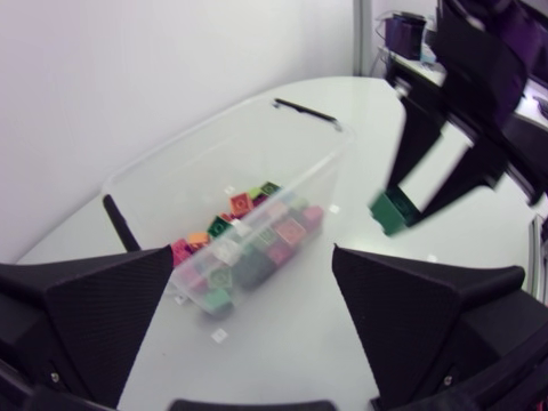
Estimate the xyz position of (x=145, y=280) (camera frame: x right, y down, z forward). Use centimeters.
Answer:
(-4.2, 2.6, 7.6)

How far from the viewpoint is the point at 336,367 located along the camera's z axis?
0.27 meters

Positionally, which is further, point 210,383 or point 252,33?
point 252,33

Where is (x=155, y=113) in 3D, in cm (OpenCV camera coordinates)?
(-29.8, -23.1, 57.8)

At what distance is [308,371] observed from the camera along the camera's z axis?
0.27 meters

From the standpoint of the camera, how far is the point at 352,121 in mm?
653

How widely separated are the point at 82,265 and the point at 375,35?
1.71m

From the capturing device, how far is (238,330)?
317 mm

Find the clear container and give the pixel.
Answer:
(188,142)

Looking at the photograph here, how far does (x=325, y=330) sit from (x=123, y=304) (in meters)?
0.30

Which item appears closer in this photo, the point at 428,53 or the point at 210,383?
the point at 210,383

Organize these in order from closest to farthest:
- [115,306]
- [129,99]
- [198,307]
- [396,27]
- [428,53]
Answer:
1. [115,306]
2. [198,307]
3. [129,99]
4. [428,53]
5. [396,27]

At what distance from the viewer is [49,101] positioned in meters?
0.35

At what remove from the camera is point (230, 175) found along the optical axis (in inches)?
16.13

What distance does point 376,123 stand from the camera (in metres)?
0.64

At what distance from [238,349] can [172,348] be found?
91 millimetres

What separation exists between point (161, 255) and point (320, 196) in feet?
0.87

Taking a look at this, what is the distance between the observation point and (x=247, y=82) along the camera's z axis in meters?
0.77
